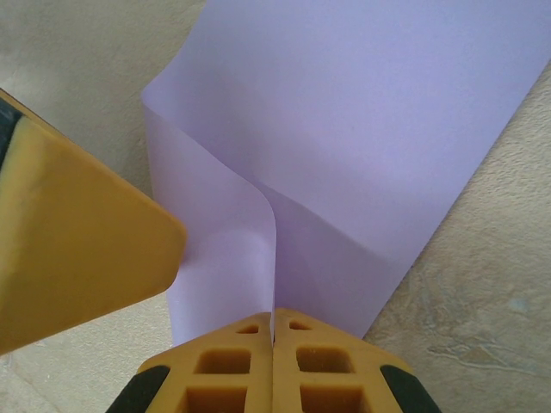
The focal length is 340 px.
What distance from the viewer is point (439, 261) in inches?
3.18

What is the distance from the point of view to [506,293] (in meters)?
0.075

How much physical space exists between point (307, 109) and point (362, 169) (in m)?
0.023

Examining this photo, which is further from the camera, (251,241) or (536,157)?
(251,241)

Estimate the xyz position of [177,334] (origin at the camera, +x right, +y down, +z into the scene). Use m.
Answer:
(-0.031, 0.042, 0.109)

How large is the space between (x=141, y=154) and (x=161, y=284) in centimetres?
6.4

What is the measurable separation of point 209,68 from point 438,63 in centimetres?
6.8

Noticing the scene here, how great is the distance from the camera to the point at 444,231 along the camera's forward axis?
0.265ft

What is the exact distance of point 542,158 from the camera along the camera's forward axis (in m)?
0.074

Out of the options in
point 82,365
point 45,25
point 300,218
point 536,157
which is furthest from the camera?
point 45,25

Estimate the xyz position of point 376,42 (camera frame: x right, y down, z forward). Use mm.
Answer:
(27, -43, 89)

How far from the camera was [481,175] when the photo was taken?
0.078m

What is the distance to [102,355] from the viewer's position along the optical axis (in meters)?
0.123

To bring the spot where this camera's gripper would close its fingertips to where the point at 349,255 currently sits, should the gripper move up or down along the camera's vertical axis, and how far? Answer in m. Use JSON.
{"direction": "up", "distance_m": 0.020}

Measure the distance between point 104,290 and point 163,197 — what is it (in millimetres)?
59

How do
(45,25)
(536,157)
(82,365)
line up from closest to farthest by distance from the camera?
(536,157), (82,365), (45,25)

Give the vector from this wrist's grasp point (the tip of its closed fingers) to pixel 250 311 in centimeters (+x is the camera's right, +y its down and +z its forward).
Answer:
(-0.8, -0.3, 0.5)

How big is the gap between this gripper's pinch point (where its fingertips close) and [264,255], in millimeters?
20

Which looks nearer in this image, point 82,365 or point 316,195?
point 316,195

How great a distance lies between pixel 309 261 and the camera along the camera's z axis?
0.093 metres

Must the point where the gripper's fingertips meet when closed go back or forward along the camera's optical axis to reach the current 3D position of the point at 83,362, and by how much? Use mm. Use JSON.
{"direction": "forward", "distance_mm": 32}

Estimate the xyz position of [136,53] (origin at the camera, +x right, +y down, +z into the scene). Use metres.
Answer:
(-0.051, -0.056, 0.125)

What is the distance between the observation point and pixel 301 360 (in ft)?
0.239

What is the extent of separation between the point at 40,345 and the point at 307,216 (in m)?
0.125

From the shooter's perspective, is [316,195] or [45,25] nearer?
[316,195]

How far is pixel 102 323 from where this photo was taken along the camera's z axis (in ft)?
0.405

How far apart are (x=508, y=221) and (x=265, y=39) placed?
8.2 cm
